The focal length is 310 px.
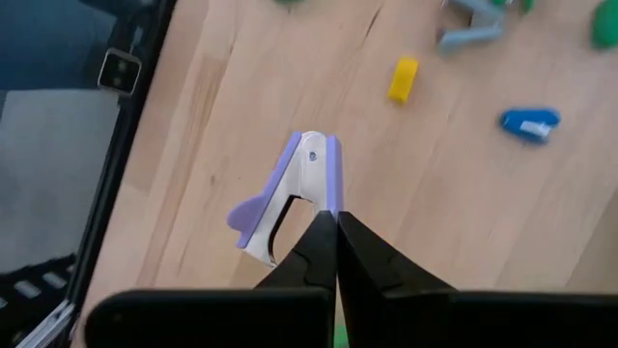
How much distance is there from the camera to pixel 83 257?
0.401m

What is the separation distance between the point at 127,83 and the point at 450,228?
1.233 feet

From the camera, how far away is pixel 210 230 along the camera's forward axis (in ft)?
1.170

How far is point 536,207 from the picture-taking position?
0.267 m

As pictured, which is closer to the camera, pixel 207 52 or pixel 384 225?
pixel 384 225

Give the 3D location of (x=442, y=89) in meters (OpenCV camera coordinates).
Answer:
(0.123, -0.077, 0.285)

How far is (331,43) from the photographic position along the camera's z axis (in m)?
0.313

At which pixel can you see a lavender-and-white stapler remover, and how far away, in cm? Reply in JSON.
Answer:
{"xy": [289, 197], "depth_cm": 13.1}

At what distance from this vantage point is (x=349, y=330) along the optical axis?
0.083 metres

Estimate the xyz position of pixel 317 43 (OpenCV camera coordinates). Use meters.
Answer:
(0.009, -0.132, 0.317)

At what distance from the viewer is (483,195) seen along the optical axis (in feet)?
0.912

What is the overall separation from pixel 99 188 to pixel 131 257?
94 millimetres

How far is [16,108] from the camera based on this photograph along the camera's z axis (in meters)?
0.408

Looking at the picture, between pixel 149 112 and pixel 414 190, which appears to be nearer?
pixel 414 190

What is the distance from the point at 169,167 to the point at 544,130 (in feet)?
1.233

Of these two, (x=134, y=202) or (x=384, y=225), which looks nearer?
(x=384, y=225)

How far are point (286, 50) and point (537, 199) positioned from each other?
273 mm

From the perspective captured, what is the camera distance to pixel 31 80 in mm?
368
